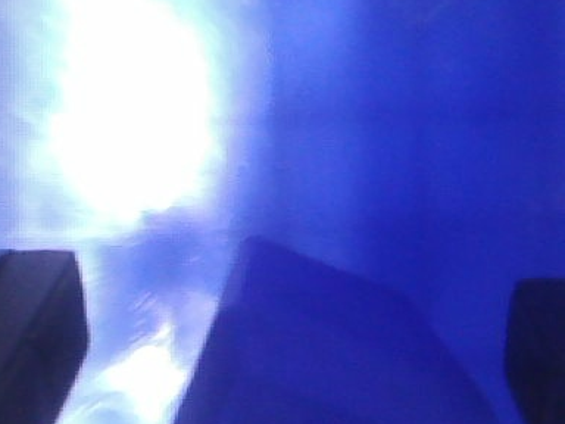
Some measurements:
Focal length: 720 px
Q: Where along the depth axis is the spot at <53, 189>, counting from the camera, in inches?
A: Roughly 7.2 in
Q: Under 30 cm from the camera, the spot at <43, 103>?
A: Yes
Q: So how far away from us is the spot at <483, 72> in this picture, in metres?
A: Roughly 0.181 m
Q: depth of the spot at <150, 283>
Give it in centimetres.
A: Roughly 18.6 cm
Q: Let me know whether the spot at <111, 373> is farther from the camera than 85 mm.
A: Yes
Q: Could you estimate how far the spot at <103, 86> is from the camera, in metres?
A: Roughly 0.182 m
